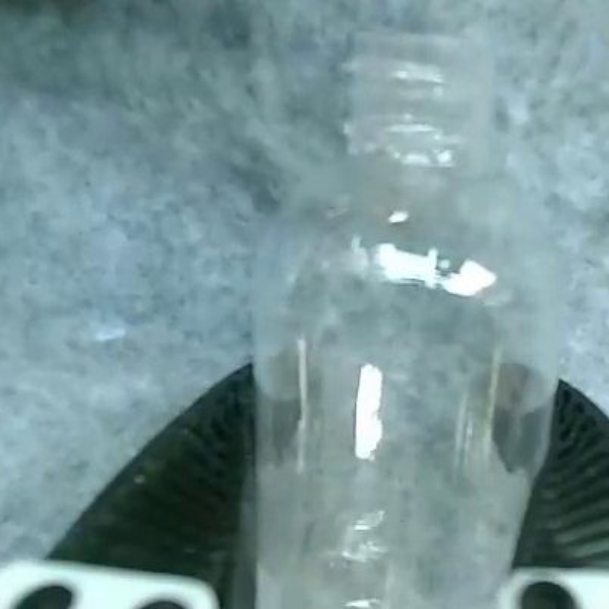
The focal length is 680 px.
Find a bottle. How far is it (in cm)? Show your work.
Pixel: (408, 293)
Endpoints: (255, 322), (559, 322)
Size in the image = 559 - 255 = 304 px
Physical size: about 4.9 cm
Distance = focal length * physical size / size in the image = 680 * 4.9 / 304 = 11.0 cm
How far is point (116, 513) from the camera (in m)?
0.08
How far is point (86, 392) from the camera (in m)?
0.12
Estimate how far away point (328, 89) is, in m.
0.10
